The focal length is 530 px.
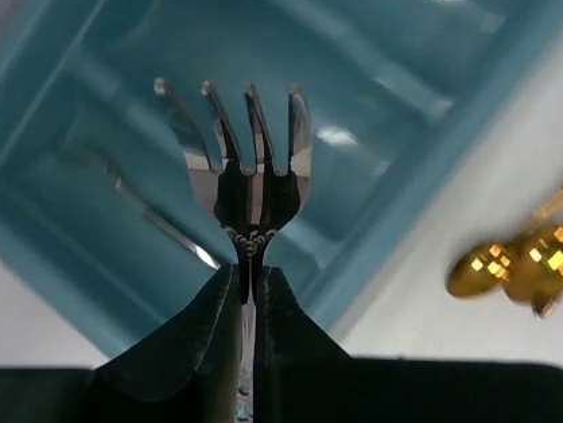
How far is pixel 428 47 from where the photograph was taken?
38.9 centimetres

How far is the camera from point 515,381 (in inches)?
1.31

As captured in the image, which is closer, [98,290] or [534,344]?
[98,290]

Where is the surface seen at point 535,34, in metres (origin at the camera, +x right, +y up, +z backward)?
(0.143, 0.100, -0.299)

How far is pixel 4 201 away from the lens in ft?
1.24

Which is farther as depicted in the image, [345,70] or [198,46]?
[198,46]

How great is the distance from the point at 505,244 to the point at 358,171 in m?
0.12

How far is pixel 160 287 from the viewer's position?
40.1cm

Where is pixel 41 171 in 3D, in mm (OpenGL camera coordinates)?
(-197, 32, -424)

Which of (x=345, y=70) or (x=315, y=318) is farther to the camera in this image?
(x=345, y=70)

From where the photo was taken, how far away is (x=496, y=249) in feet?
1.25

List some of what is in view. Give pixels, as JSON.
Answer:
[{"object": "silver fork", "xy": [245, 148]}]

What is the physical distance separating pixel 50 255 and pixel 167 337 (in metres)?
0.30

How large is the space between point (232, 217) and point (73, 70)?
1.024 ft

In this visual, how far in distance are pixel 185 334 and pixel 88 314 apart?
0.28m

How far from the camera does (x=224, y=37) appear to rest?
0.41 meters

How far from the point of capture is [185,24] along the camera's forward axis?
41.6cm

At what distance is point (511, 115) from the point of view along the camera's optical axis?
1.274 feet
